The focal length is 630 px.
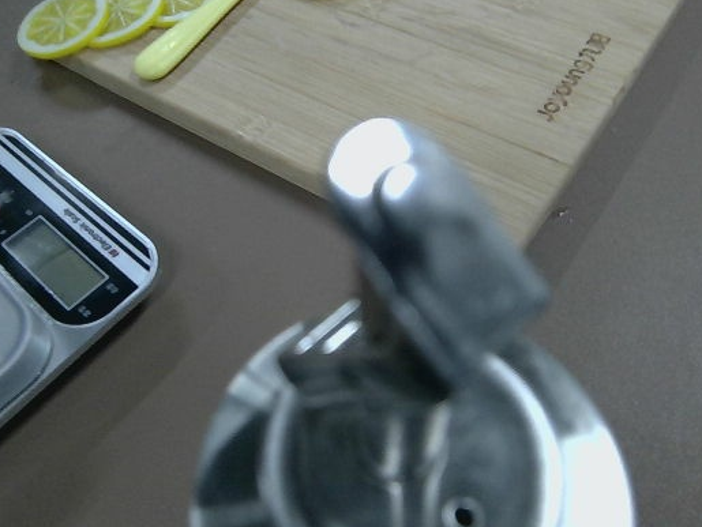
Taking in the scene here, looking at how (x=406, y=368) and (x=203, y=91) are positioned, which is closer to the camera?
(x=406, y=368)

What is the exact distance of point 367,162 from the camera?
19.6 centimetres

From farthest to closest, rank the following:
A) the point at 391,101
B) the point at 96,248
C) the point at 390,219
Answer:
the point at 391,101
the point at 96,248
the point at 390,219

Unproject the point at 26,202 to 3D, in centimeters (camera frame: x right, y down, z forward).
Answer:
(-15.4, -2.9, 29.3)

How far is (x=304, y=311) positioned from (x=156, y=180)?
0.371ft

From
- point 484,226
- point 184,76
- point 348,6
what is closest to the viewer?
point 484,226

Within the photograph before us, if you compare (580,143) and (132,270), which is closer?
(132,270)

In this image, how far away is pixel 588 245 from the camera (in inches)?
11.15

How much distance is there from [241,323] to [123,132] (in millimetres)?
143

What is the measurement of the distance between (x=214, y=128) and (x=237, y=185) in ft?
0.107

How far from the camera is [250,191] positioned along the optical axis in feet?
1.031

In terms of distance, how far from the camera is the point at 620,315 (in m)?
0.264

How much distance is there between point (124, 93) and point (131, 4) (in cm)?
5.8

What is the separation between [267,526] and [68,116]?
0.276 metres

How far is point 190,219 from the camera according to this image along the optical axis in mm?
307

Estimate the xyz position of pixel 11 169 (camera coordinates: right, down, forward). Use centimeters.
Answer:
(-16.8, -4.6, 30.5)

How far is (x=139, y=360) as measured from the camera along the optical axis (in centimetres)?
26.9

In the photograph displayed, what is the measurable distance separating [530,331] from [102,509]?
18.2cm

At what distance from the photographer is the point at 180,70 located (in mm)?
340

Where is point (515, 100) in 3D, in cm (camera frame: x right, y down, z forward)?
(8.1, -8.0, 31.0)

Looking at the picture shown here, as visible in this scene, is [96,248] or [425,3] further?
[425,3]

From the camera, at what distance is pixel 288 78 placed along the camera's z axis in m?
0.331

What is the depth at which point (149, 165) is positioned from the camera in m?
0.328
